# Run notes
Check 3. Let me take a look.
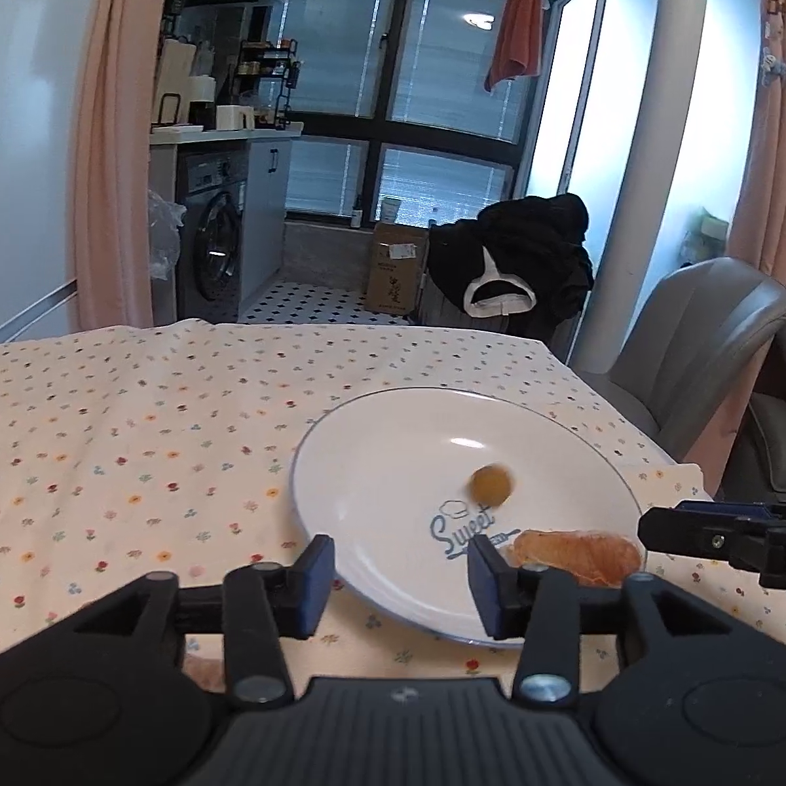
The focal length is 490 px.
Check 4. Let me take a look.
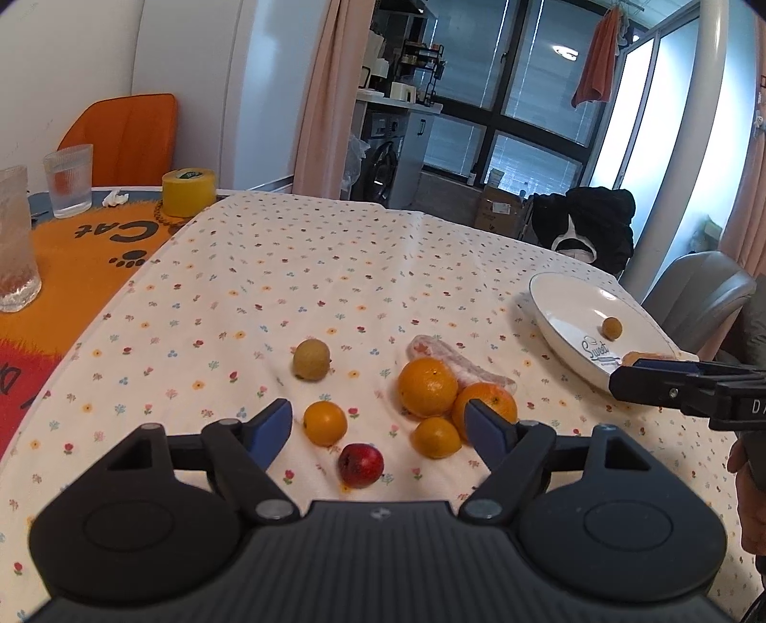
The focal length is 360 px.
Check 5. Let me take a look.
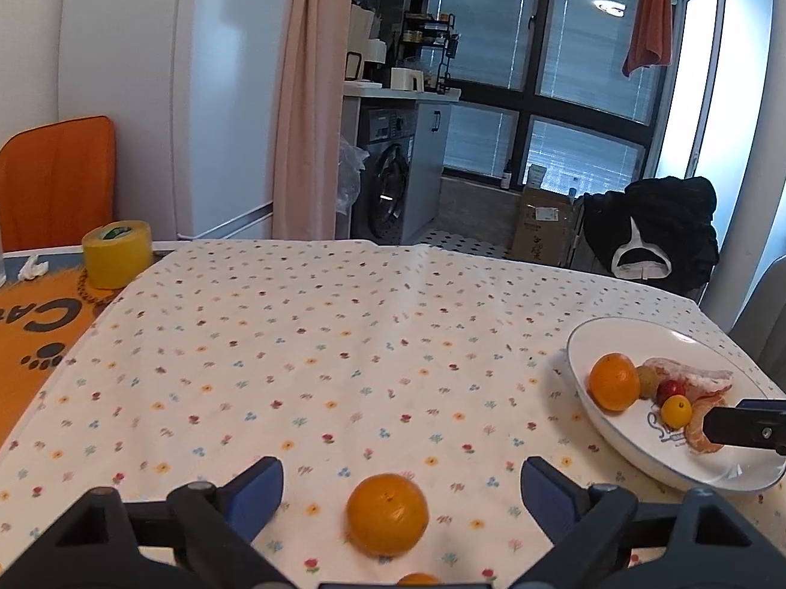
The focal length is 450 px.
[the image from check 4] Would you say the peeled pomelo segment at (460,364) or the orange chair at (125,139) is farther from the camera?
The orange chair
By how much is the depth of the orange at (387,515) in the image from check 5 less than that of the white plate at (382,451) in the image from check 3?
12.1 cm
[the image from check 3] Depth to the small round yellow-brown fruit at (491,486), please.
Approx. 29.7 cm
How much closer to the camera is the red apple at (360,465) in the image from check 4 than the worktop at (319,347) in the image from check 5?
17.2 cm
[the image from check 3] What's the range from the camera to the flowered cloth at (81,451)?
Approx. 28.1 cm
